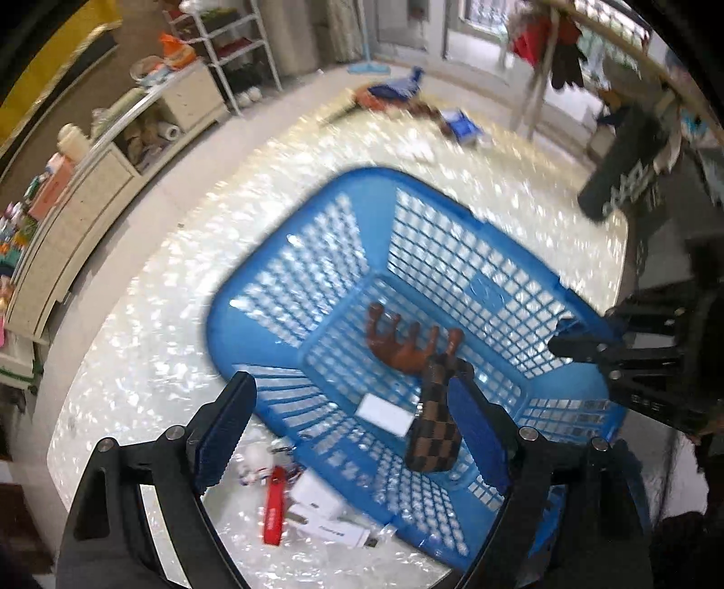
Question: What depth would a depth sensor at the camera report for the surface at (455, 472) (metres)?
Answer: Somewhere near 0.225 metres.

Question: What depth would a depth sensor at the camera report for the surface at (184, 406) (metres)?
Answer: Somewhere near 0.273 metres.

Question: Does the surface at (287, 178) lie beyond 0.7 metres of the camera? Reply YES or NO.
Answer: NO

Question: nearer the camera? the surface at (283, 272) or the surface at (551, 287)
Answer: The surface at (551, 287), I think.

